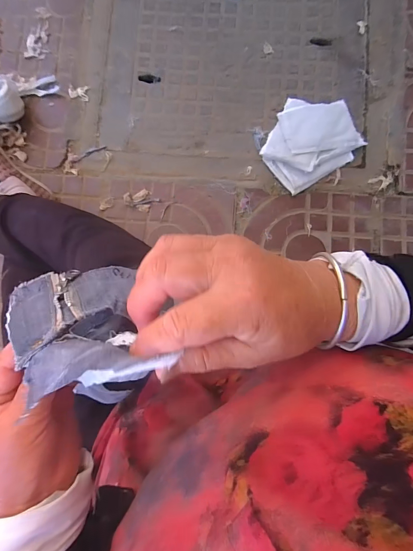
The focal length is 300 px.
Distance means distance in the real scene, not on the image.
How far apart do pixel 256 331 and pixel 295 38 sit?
0.855 metres

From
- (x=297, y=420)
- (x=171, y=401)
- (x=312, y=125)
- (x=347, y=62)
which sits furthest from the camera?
(x=347, y=62)

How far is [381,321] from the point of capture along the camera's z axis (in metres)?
0.188

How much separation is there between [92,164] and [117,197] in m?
0.109

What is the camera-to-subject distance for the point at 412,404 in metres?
0.163

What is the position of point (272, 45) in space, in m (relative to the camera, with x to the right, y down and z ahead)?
(0.159, -0.555, 0.733)

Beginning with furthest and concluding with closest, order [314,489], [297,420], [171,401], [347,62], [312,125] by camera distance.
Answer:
[347,62]
[312,125]
[171,401]
[297,420]
[314,489]

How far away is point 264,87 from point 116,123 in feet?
1.183

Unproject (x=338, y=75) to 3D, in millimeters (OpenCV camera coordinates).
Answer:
(309, -468, 711)

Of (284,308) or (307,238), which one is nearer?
(284,308)

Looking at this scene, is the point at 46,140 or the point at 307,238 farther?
the point at 46,140

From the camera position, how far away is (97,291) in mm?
216

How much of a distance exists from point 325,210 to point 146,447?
0.575m

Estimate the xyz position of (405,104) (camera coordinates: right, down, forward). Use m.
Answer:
(0.444, -0.382, 0.677)

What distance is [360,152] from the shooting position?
26.55 inches

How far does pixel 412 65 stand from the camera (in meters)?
0.692

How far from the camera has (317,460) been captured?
0.154m

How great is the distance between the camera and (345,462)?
0.147 meters

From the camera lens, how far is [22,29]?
2.515 feet

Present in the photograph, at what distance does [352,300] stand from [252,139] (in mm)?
611

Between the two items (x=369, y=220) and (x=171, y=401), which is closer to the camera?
(x=171, y=401)

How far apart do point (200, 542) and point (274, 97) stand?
0.800 m

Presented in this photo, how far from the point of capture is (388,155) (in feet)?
2.187
